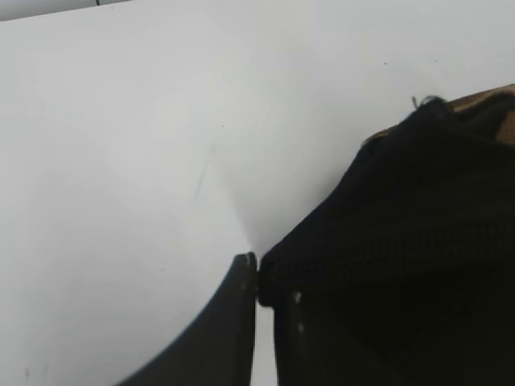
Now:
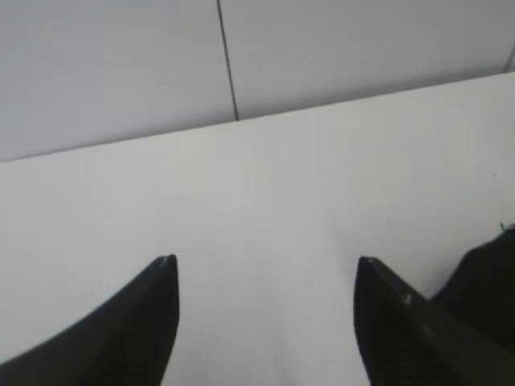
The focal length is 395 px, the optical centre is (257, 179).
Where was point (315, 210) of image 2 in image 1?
[215, 118]
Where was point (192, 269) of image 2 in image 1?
[67, 199]
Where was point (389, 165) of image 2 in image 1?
[294, 64]
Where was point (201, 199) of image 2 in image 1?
[70, 112]
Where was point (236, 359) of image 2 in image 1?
[134, 294]
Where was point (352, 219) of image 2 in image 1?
[258, 126]
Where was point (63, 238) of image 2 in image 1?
out of view
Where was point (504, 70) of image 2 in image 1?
out of view
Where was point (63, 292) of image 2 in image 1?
out of view
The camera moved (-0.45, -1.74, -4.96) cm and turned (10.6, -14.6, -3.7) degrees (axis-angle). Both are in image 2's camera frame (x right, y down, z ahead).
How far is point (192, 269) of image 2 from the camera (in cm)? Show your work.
In image 1: (67, 199)
Lens distortion: small
With the camera's turn undone = (67, 199) rotated by (-10.6, 14.6, 3.7) degrees = (174, 261)
Disparity in x = 174 − 192 = -18 px
Pixels from centre = 174 − 257 = -83 px
Depth = (focal length × move right − pixels from centre × move ahead) ÷ disparity = (395 × (-0.45) − (-83) × (-4.96)) ÷ (-18) = (-177.75 − 411.68) ÷ (-18) = -589.43 ÷ (-18) = 32.7 cm
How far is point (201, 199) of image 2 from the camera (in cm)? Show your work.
In image 1: (70, 112)
Lens distortion: small
With the camera's turn undone = (70, 112) rotated by (-10.6, 14.6, 3.7) degrees = (186, 181)
Disparity in y = 181 − 199 = -18 px
Pixels from centre = 181 − 179 = 2 px
Depth = (focal length × move down − pixels from centre × move ahead) ÷ disparity = (395 × (-1.74) − 2 × (-4.96)) ÷ (-18) = (-687.3 − (-9.92)) ÷ (-18) = -677.38 ÷ (-18) = 37.6 cm
